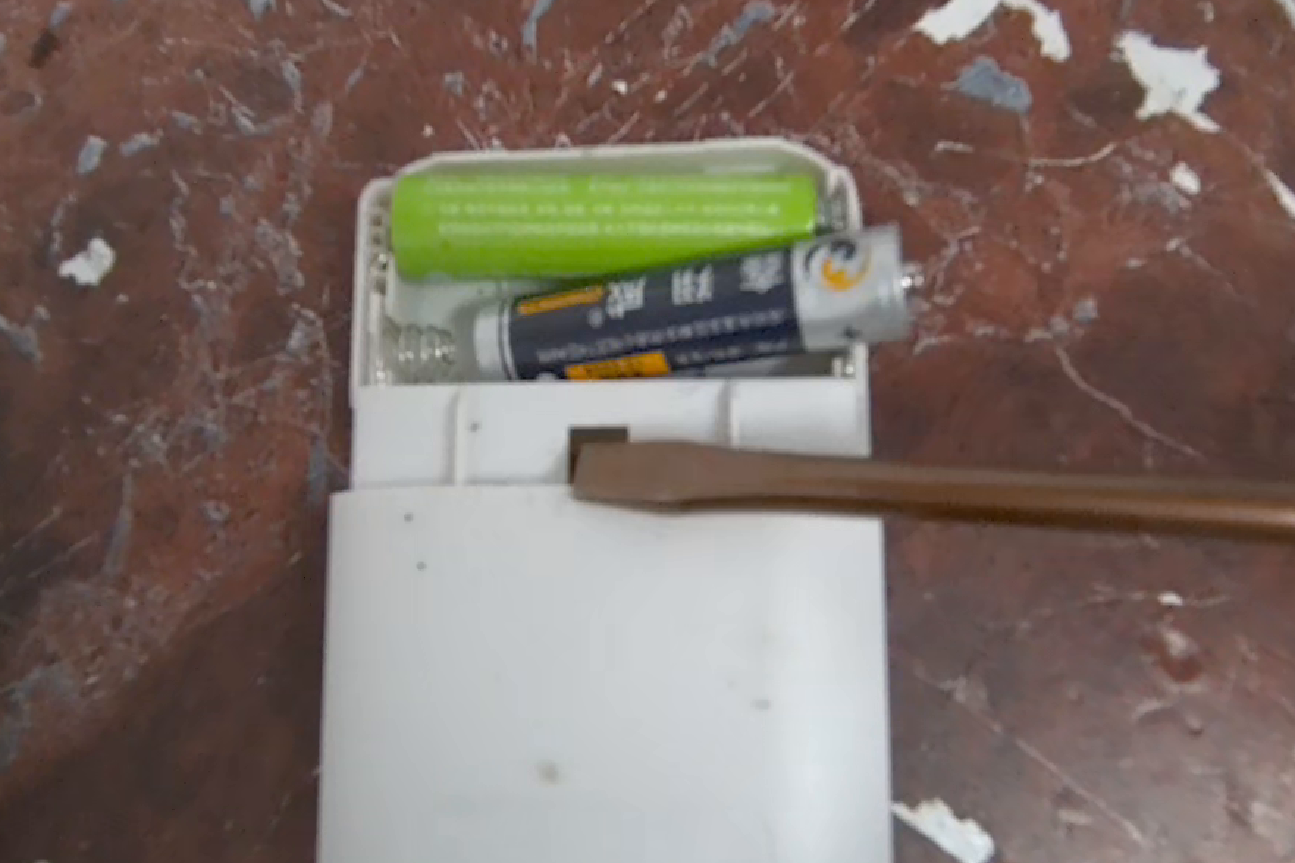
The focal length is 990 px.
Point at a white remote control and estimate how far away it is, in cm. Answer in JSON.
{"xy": [599, 809], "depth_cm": 8.7}
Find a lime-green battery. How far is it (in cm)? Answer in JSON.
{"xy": [599, 209], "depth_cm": 9.9}
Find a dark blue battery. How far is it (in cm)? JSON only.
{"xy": [698, 307], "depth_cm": 9.6}
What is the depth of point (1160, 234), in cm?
11.1
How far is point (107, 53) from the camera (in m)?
0.121
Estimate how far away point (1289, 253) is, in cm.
11.0
